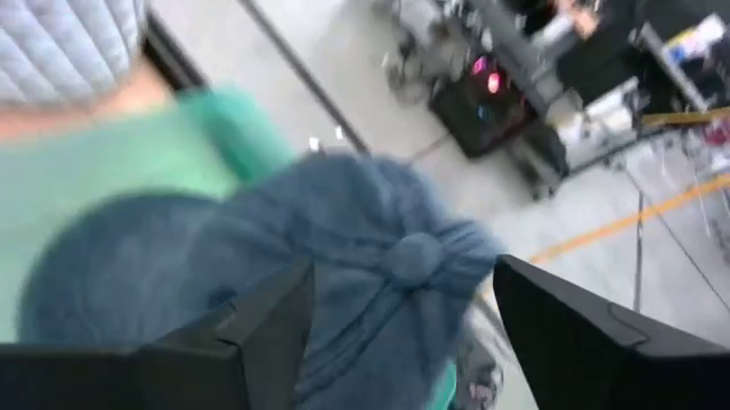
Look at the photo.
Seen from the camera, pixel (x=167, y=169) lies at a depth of 24.8 centimetres.
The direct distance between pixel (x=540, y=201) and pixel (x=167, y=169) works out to 273.8 centimetres.
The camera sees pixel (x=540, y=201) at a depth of 261.4 centimetres.
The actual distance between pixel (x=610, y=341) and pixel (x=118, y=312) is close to 17.7 centimetres.
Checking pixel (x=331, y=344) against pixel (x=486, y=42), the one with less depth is pixel (x=331, y=344).
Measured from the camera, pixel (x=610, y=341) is 6.0 centimetres away.
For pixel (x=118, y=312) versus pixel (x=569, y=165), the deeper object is pixel (x=569, y=165).
